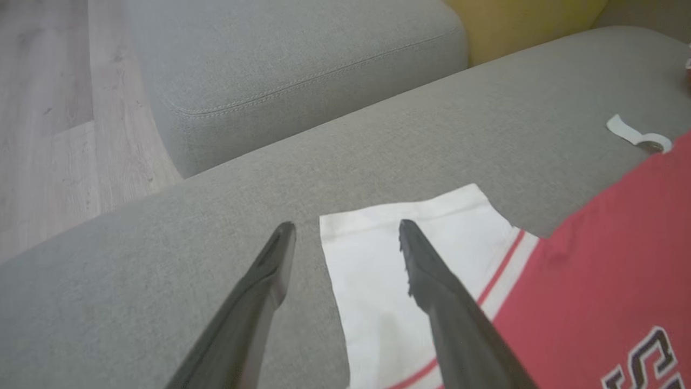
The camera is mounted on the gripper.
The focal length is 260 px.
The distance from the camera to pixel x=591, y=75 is 12.2 inches.
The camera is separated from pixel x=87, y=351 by 6.6 inches.
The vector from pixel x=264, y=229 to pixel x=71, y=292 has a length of 6.0 inches.
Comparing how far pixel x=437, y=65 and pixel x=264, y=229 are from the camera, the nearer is pixel x=264, y=229.
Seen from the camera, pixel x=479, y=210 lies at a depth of 8.2 inches.
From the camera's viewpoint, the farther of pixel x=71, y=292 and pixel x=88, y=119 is pixel x=88, y=119.
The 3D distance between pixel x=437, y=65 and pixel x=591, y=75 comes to 9.1 inches.
